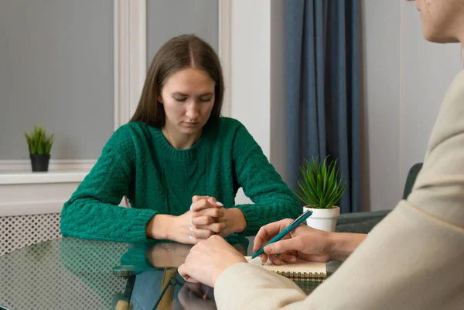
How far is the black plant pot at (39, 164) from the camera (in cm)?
283.2
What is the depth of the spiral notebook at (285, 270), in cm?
99.1
